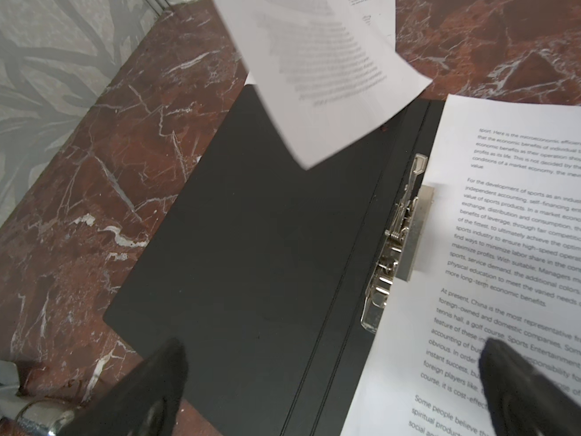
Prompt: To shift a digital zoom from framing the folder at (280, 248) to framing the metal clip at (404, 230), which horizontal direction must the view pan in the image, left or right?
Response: right

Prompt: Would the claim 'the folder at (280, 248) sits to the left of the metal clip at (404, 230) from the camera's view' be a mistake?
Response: no

